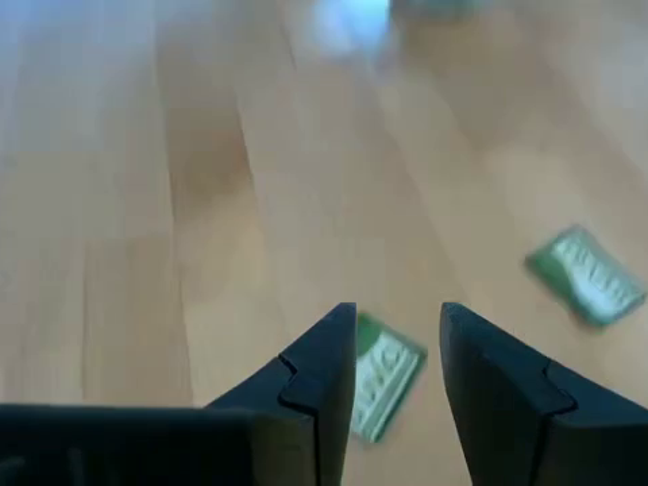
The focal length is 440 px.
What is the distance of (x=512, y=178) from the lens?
10.21 inches

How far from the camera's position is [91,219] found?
0.815 feet

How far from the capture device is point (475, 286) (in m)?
0.222

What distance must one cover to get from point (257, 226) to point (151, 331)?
7.6 cm

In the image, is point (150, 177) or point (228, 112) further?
point (228, 112)

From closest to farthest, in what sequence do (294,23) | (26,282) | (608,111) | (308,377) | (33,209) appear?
(308,377)
(26,282)
(33,209)
(608,111)
(294,23)

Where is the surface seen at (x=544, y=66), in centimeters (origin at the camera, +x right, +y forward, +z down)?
(16.3, 31.5, -13.0)

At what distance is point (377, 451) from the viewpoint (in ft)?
0.599

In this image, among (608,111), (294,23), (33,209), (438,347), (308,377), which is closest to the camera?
(308,377)

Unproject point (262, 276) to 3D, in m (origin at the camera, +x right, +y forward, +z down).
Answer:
(-0.031, 0.228, 0.017)

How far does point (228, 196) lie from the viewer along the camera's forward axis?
0.837 ft

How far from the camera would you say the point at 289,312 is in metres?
0.217

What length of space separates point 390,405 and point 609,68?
299 mm

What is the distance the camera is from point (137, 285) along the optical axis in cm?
22.6

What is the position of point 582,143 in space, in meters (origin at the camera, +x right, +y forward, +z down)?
(0.168, 0.274, -0.064)

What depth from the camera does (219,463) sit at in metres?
0.036

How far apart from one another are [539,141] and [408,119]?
8.6cm

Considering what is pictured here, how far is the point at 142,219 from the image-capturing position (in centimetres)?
24.8

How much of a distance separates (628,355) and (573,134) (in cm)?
14.9

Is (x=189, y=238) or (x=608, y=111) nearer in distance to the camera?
(x=189, y=238)

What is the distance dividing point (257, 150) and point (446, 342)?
8.11 inches

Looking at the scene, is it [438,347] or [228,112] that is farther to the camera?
[228,112]

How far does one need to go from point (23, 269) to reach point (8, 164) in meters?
0.079
